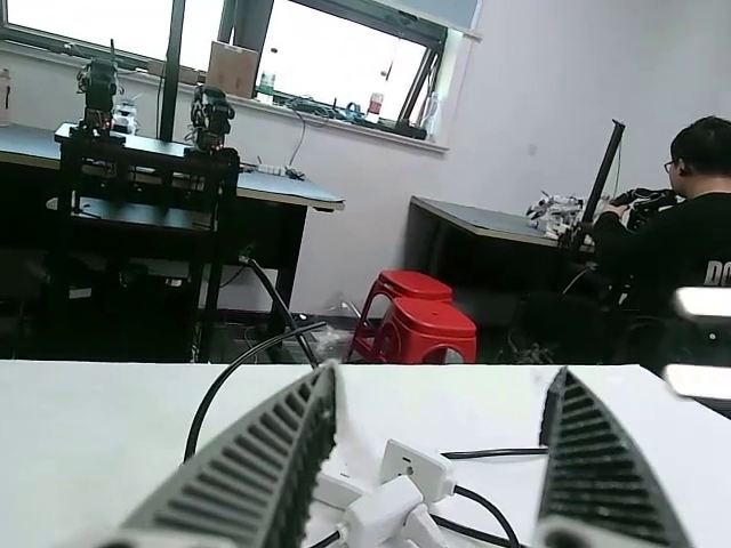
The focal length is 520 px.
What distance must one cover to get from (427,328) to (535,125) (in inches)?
38.86

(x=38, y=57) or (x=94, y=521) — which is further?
(x=38, y=57)

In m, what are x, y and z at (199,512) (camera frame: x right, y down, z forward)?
(-0.022, 0.035, 0.075)

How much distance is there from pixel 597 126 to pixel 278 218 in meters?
1.235

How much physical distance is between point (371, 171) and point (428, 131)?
0.733 feet

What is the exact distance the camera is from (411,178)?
162.4cm

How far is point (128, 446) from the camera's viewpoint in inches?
12.47

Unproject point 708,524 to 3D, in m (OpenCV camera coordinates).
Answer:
(0.264, 0.191, 0.383)

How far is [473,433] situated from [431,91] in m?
1.349

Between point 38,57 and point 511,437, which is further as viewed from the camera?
point 38,57

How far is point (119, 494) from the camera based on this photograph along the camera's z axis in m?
0.284

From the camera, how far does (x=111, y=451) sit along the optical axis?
0.311 m

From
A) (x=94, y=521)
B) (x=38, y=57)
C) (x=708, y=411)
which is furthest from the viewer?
(x=38, y=57)

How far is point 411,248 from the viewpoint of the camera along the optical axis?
67.39 inches

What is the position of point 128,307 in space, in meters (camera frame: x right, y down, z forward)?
(-0.457, 0.079, 1.049)

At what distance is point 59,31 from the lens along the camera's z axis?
1.241 m

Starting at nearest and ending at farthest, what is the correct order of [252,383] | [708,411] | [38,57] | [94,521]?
1. [94,521]
2. [252,383]
3. [708,411]
4. [38,57]

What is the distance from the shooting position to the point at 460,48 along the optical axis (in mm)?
1520

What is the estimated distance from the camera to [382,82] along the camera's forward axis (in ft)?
5.013

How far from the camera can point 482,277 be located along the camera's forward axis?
1.633 meters

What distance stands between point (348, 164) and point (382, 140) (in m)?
0.123

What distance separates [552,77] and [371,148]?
63.5cm

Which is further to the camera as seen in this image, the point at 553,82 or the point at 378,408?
the point at 553,82
